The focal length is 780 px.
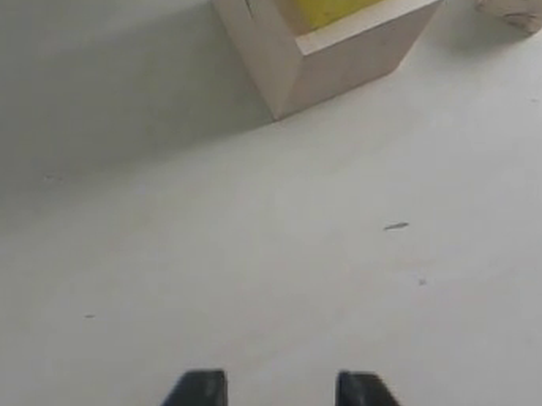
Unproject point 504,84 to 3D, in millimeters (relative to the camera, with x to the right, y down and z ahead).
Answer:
(134, -68, 446)

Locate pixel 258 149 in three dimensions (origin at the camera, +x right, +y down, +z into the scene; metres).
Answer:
(-0.007, -0.028, 0.413)

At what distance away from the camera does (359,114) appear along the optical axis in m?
0.427

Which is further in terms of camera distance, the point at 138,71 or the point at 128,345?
the point at 138,71

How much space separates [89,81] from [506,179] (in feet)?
0.759

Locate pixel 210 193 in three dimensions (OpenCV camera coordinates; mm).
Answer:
(-31, -5, 402)

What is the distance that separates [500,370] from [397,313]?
0.060 m

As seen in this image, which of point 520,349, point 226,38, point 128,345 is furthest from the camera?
point 226,38

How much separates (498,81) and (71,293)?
26.2 cm

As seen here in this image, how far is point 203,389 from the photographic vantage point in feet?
0.350

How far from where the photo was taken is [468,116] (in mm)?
437

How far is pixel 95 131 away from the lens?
0.403m

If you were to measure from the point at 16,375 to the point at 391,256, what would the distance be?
0.193 m

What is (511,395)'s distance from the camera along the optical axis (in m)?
0.394

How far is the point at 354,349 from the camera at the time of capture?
38.9cm

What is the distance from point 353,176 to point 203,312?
0.356 ft

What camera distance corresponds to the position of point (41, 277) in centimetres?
37.8

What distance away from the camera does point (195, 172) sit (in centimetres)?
40.4

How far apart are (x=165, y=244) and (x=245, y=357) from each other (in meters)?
0.070

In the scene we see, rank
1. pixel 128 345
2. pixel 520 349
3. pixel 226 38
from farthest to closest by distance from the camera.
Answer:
pixel 226 38
pixel 520 349
pixel 128 345

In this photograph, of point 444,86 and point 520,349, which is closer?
point 520,349

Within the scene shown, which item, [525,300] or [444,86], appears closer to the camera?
[525,300]

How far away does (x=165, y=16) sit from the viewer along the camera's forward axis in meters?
0.428
